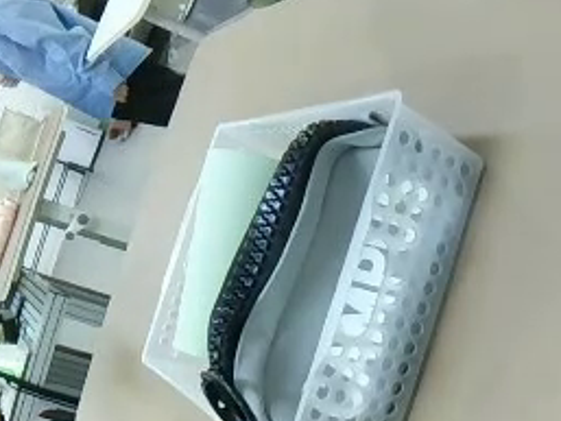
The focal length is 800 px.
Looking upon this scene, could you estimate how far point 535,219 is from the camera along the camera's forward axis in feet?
1.370

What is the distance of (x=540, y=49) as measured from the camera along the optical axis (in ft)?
1.501

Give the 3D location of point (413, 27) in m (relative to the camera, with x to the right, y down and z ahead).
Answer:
(0.109, -0.153, 0.644)

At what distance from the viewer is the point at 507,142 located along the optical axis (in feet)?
1.529

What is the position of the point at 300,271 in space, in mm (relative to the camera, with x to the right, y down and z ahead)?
(11, 34, 440)

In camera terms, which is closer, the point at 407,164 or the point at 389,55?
the point at 407,164

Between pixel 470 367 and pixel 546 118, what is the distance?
0.487 feet

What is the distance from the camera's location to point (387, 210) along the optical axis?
41.1 centimetres

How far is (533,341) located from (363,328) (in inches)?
3.50

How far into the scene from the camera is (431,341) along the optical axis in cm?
44.8

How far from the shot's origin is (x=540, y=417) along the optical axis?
14.42 inches

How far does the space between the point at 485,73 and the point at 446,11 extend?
0.104 meters

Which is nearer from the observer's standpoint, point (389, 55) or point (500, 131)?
point (500, 131)

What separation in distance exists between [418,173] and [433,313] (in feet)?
0.265

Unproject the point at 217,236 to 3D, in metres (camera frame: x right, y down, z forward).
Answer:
(-0.050, 0.020, 0.631)

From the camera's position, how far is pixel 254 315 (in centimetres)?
42.8

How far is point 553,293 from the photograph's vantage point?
387mm

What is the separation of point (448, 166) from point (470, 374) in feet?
0.387

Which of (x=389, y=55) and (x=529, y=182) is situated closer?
(x=529, y=182)

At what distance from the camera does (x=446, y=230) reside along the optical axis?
0.437 m

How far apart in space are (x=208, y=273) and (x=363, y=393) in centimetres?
24.6
